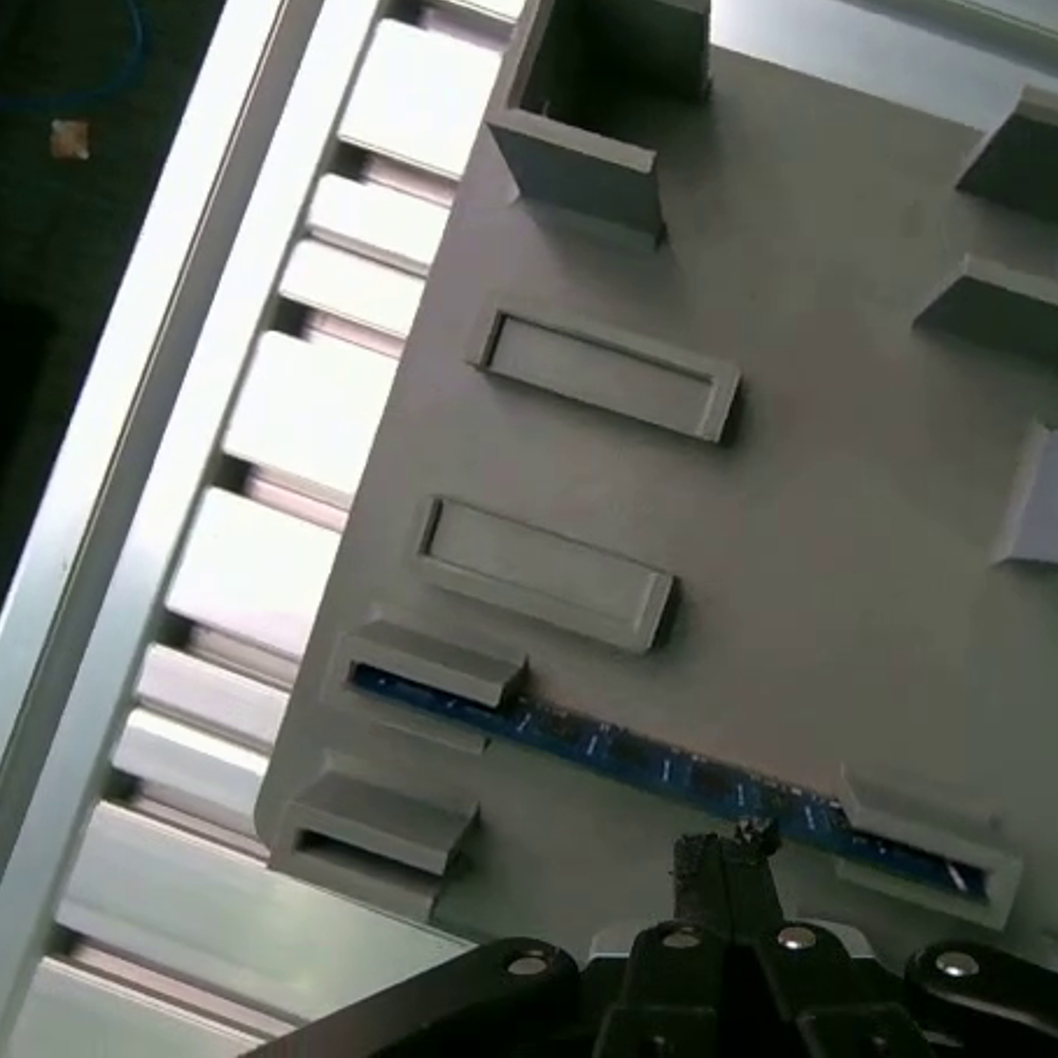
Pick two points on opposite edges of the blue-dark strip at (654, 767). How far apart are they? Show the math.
Physical span ≈ 13.4 cm
Opposite edges: (358, 667), (983, 878)
Apparent span = √((983 - 358)² + (878 - 667)²) = 660 px
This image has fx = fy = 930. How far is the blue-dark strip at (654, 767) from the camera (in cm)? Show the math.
Distance = focal length · physical span / apparent span = 930 · 13.4 / 660 = 18.9 cm
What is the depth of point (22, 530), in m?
1.051
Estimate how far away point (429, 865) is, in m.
0.185
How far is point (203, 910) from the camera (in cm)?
21.6
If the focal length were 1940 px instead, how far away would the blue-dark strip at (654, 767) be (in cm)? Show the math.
Distance = focal length · physical span / apparent span = 1940 · 13.4 / 660 = 39.4 cm
